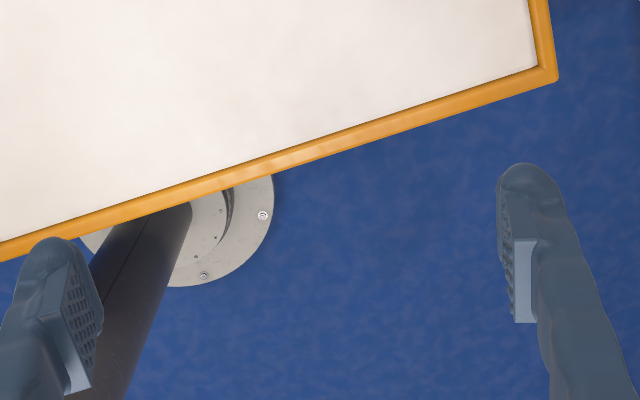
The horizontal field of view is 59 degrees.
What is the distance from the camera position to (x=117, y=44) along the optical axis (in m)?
0.52

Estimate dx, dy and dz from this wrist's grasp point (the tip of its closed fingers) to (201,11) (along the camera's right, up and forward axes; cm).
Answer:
(-10.0, 18.5, 33.4)

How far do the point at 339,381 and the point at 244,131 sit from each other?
1.38 m

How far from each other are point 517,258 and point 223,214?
1263 millimetres

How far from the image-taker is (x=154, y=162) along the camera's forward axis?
56.5cm

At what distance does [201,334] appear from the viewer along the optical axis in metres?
1.67

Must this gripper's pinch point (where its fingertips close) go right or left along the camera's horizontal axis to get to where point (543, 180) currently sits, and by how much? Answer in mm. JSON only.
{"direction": "right", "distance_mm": 71}

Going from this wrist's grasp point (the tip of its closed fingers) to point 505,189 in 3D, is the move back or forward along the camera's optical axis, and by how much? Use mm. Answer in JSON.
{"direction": "back", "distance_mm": 18}

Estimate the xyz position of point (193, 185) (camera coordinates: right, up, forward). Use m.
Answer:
(-0.129, 0.015, 0.572)

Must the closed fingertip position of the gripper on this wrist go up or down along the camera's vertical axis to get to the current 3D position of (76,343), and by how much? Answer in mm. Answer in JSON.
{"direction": "down", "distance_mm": 23}

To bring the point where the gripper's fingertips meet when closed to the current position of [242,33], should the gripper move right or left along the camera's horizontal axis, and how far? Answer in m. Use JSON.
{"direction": "left", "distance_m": 0.063}

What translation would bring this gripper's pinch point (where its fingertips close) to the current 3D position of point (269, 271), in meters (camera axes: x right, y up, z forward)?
(-0.136, -0.190, 1.421)

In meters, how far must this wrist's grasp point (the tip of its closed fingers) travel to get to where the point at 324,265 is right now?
1.43

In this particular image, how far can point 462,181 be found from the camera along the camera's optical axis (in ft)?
4.97

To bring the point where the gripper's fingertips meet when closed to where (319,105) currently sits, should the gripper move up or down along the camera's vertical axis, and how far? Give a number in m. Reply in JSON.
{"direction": "up", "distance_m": 0.107}

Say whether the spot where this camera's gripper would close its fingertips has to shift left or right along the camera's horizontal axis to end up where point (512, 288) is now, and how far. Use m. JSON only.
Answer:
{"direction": "right", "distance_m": 0.058}

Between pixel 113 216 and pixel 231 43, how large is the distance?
21.8 centimetres

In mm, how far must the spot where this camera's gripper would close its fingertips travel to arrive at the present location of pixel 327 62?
386

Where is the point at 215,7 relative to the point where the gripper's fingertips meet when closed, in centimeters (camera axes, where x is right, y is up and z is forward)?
(-8.7, 18.9, 33.3)

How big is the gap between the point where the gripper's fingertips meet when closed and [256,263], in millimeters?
1429
